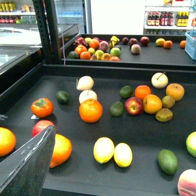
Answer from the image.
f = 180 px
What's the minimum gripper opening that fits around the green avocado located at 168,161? about 0.058 m
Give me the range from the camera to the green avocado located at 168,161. about 0.514 m
